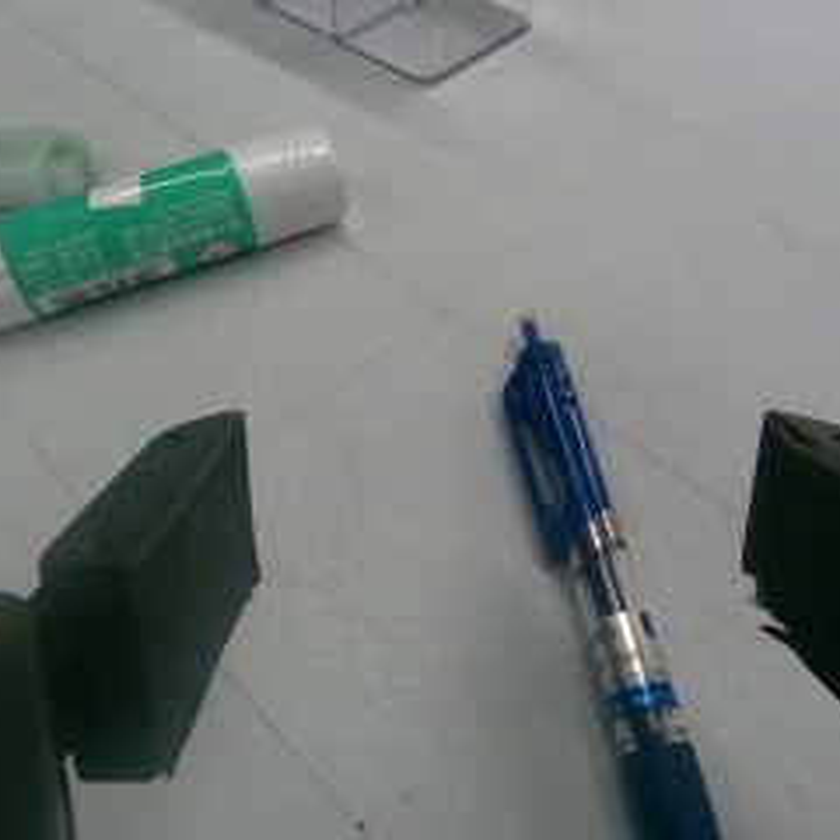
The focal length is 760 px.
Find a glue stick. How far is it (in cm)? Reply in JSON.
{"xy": [50, 257], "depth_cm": 17.3}
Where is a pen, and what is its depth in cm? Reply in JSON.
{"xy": [663, 778], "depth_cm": 11.8}
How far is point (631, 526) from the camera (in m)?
0.154
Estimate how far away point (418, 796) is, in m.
0.126
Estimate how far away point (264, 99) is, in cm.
24.6
